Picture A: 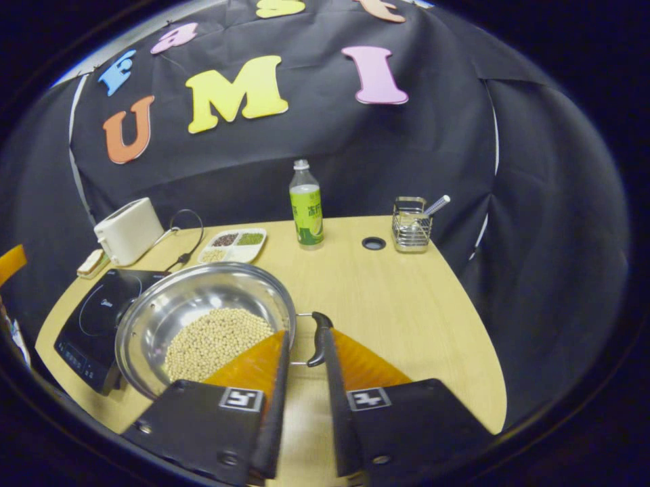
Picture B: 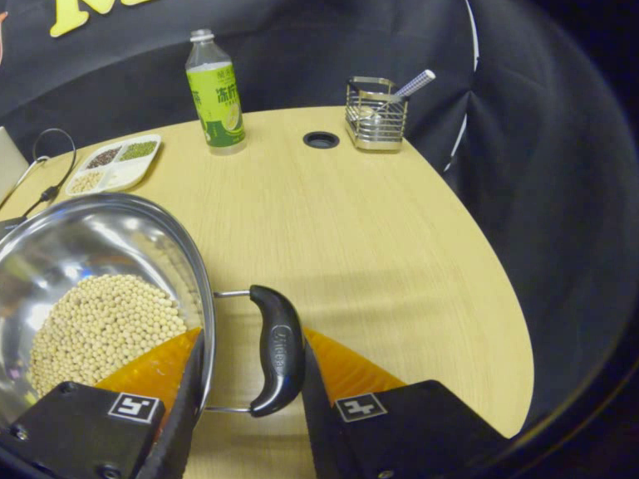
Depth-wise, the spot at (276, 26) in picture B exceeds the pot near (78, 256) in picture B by twenty-three centimetres.
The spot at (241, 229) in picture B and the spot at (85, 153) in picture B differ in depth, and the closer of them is the spot at (241, 229) in picture B.
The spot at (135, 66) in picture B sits thirty-eight centimetres from the camera.
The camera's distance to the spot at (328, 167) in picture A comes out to sixty-eight centimetres.
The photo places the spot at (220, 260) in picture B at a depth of twenty-four centimetres.
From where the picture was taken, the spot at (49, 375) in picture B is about eleven centimetres away.
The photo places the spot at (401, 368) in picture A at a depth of twenty-three centimetres.
